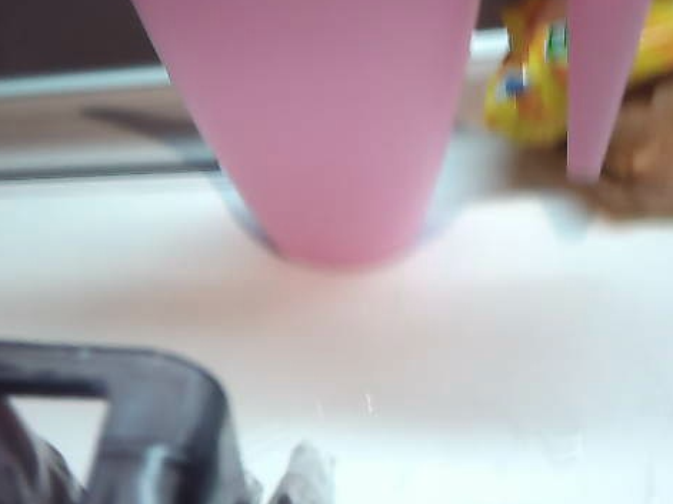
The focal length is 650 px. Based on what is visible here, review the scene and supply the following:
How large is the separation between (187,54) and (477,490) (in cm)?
19.5

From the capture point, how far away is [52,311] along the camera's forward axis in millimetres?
341

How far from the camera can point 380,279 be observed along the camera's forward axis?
1.058 feet

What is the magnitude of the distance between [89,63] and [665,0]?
42.6cm

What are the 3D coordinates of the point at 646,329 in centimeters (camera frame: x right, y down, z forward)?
(12.9, 3.2, 27.5)

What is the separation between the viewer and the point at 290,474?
24.5cm

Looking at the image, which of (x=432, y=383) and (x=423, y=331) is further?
(x=423, y=331)

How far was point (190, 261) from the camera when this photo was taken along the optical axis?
356mm

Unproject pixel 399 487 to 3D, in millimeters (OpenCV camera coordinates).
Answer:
(23, 85, 235)

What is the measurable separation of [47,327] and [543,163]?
28.5cm

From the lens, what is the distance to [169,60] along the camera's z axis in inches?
10.50

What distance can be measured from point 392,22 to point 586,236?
160mm

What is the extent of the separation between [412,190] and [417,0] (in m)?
0.093

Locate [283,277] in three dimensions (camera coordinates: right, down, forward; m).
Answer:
(-0.027, 0.013, 0.335)

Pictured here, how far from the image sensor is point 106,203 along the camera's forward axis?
416 millimetres

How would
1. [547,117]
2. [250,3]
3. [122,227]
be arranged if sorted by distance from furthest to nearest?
[122,227]
[547,117]
[250,3]

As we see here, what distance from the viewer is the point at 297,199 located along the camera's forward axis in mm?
292

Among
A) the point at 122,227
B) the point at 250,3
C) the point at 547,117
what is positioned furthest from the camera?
the point at 122,227

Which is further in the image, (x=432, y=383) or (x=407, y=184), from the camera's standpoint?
(x=407, y=184)

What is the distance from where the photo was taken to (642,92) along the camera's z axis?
329 mm

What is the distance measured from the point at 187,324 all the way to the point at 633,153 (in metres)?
0.244

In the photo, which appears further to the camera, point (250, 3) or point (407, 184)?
point (407, 184)

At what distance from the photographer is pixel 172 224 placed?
1.269 ft
